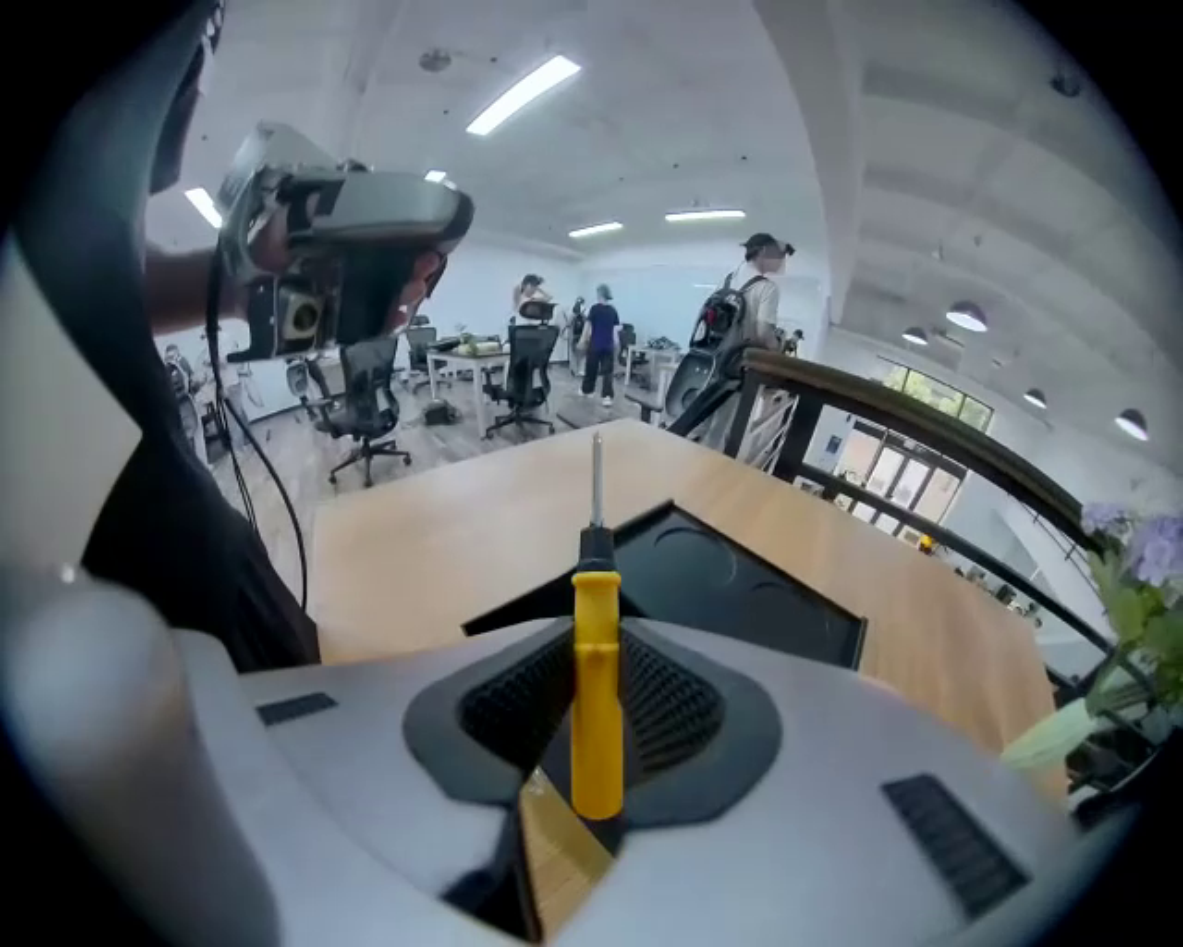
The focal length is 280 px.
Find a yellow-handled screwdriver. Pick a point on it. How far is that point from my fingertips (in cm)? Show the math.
Where the fingertips would meet: at (578, 608), depth ≈ 10.7 cm
Yellow-handled screwdriver: at (596, 676), depth ≈ 9.9 cm
Ahead = object depth - fingertip depth = 9.9 - 10.7 = -0.8 cm
Right of the fingertips ≈ 0.7 cm
Down from the fingertips ≈ 2.7 cm
Straight-line distance = √(ahead² + right² + down²) = √((-0.8)² + 0.7² + 2.7²) = 2.9 cm
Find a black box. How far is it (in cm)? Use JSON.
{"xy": [740, 594], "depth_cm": 22.3}
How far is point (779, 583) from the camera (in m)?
0.232
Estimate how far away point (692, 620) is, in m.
0.201
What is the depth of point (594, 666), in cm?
10.0
